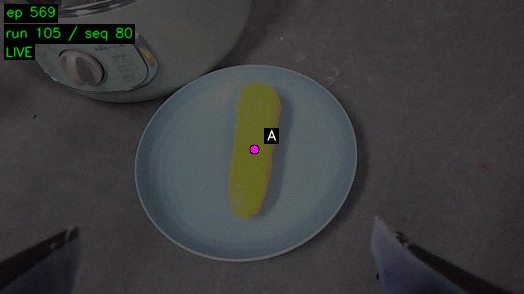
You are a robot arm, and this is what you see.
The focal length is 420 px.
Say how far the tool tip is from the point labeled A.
23.0 cm.

